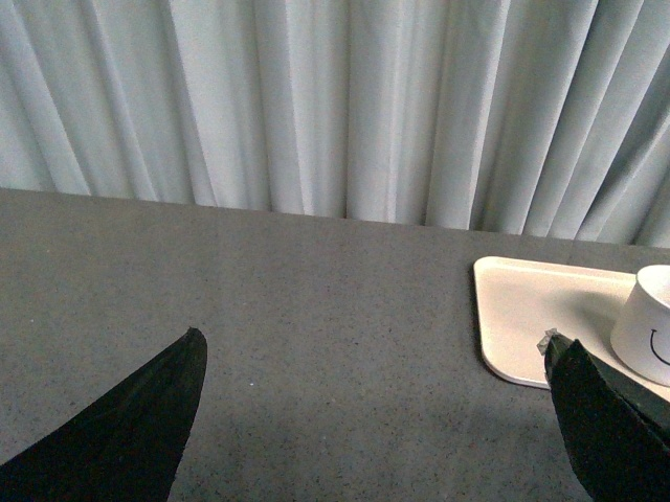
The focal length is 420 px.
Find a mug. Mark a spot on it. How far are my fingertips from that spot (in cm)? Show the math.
Where the fingertips would meet: at (371, 345), depth ≈ 10.2 cm
Mug: at (641, 334), depth ≈ 38.8 cm
Ahead = object depth - fingertip depth = 38.8 - 10.2 = 28.6 cm
Right of the fingertips ≈ 27.8 cm
Down from the fingertips ≈ 5.1 cm
Straight-line distance = √(ahead² + right² + down²) = √(28.6² + 27.8² + 5.1²) = 40.2 cm
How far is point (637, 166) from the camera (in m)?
0.583
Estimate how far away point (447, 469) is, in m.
0.323
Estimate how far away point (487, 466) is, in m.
0.324
